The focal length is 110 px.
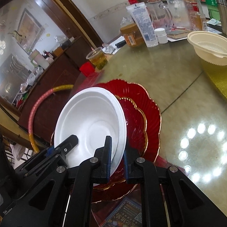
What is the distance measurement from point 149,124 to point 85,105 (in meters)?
0.098

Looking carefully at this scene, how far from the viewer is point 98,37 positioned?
1.335 meters

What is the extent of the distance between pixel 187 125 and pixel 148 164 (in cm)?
13.4

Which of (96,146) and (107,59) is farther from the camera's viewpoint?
(107,59)

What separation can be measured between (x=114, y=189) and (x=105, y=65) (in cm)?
40.3

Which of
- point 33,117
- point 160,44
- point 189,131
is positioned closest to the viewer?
point 189,131

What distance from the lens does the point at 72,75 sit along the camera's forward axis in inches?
42.40

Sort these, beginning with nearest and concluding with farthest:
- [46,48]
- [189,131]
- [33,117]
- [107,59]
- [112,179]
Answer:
[112,179] → [189,131] → [107,59] → [33,117] → [46,48]

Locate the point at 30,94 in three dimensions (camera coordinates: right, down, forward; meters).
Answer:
(-0.759, -0.177, 0.752)

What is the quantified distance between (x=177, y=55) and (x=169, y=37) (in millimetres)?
96

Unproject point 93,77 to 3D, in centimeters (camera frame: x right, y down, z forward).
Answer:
(-7.3, -12.9, 36.7)

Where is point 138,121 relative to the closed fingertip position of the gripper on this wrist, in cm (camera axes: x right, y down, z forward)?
(2.7, -2.7, 0.3)

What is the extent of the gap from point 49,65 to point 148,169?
117.9cm

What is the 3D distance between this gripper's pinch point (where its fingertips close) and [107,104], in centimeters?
5.0

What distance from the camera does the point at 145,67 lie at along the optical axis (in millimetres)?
281

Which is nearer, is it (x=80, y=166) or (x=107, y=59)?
(x=80, y=166)

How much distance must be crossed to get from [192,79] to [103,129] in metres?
0.225

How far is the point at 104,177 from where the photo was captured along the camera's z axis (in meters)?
0.065

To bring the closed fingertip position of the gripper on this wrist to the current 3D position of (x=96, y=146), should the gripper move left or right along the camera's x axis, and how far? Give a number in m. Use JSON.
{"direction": "left", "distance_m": 0.030}

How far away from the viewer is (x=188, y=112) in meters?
0.165

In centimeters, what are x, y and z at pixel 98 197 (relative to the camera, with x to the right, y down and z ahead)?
(-1.8, 9.6, 9.4)

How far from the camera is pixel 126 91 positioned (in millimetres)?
163

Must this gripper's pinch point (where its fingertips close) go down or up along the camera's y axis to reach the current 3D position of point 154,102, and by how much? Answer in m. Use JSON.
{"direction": "up", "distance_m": 0.049}

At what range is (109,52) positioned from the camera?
0.447m

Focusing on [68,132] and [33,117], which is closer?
[68,132]

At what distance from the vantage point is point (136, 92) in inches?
5.89

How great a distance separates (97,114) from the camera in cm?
16.7
